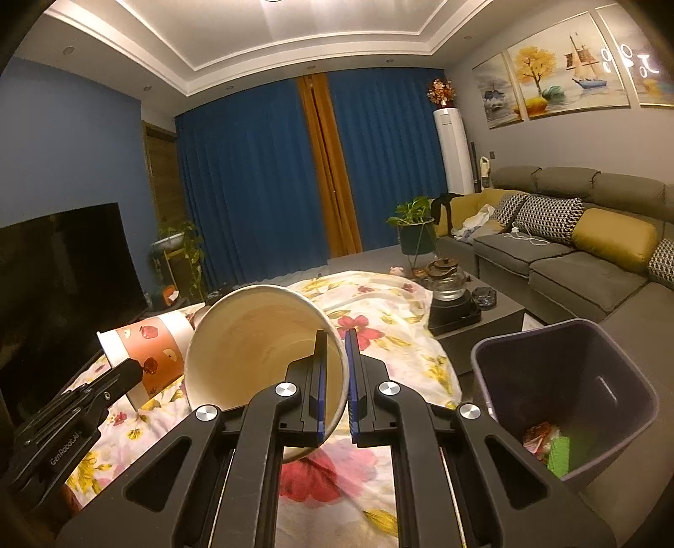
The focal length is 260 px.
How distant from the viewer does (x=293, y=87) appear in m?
2.526

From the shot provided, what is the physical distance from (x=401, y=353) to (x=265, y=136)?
10.088 ft

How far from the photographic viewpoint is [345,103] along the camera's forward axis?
8.614 ft

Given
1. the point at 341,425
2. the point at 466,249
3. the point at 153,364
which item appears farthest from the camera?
the point at 466,249

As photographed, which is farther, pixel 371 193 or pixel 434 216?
pixel 371 193

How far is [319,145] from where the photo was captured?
2760 millimetres

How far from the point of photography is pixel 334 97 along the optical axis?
259.6cm

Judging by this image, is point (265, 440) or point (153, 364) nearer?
point (265, 440)

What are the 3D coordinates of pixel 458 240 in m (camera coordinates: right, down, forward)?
(1.066, -0.300, 2.071)

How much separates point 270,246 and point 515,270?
258.6 centimetres

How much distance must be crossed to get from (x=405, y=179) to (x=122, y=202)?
116.79 inches

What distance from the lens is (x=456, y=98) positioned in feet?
8.374

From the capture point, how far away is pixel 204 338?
0.113 m

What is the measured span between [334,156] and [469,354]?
8.710ft

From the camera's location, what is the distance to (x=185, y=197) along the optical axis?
2764 mm

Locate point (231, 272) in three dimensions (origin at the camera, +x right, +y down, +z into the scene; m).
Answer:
(-1.308, -0.037, 3.094)

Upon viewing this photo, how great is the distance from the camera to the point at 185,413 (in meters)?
0.259
